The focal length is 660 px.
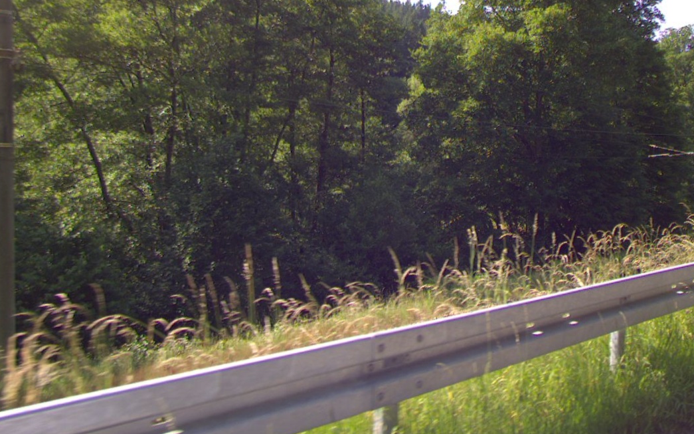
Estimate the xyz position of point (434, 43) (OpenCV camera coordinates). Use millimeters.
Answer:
(5870, -11040, 42712)

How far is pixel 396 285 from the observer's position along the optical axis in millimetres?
36175

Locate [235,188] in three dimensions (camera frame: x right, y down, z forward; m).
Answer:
(-4.78, -1.22, 29.22)

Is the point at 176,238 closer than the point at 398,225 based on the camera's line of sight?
Yes

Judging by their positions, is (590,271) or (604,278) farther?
(590,271)

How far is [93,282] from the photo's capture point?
23.5 meters

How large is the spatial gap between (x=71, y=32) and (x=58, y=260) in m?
15.9

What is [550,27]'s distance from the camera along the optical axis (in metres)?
36.0

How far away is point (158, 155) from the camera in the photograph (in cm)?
3881

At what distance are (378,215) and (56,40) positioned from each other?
58.7 ft

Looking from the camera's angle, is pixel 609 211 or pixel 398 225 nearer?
pixel 398 225

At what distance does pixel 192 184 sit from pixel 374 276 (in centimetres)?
973

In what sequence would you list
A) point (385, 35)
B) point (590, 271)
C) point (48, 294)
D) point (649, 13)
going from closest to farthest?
1. point (48, 294)
2. point (590, 271)
3. point (385, 35)
4. point (649, 13)

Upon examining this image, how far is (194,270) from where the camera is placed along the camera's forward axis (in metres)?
26.9

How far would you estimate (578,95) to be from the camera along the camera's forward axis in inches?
1475

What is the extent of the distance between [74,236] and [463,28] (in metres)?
27.8

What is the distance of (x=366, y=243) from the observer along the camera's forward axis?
32.6 metres

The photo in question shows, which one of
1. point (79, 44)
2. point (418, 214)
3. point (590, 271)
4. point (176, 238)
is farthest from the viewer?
point (418, 214)

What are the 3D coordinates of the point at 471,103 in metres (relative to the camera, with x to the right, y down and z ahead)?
(7.36, -6.37, 37.74)

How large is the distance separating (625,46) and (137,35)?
87.0 ft

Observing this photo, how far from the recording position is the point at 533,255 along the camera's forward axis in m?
42.6

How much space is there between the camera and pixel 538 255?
132 feet

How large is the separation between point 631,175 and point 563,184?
6.54 meters
